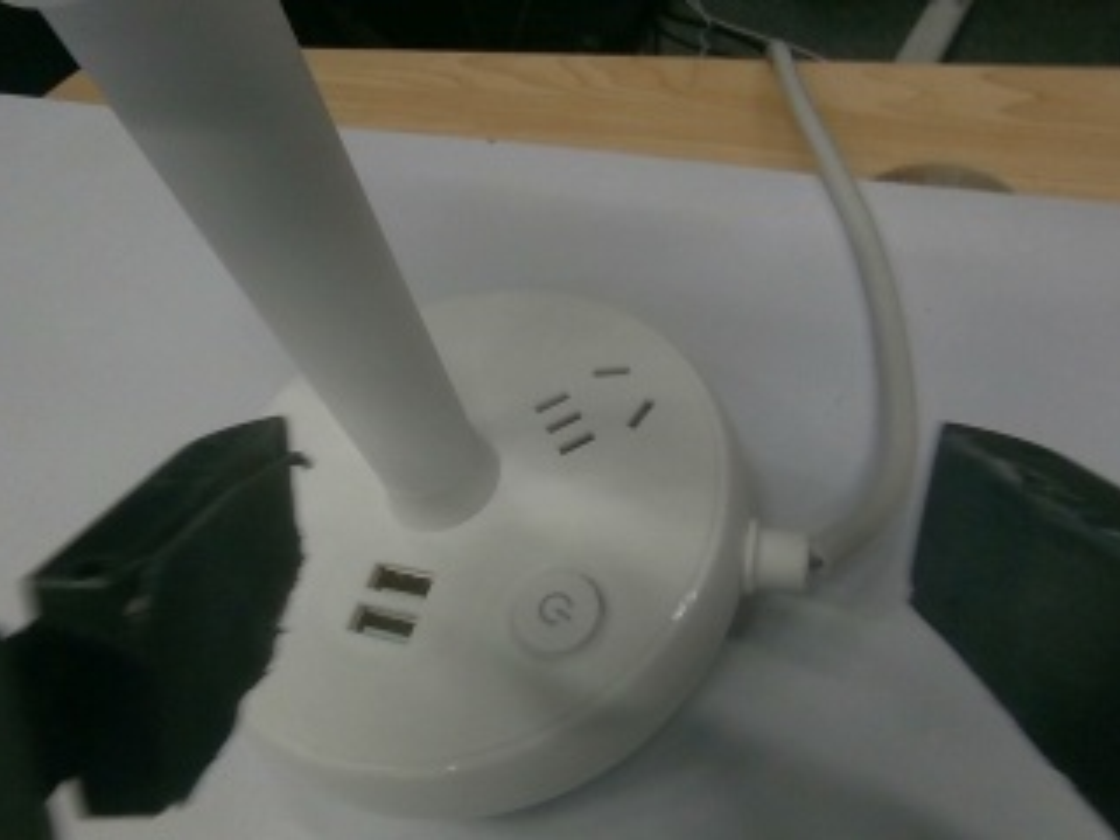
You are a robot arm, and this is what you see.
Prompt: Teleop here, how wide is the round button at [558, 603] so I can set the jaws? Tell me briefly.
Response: 0.015 m

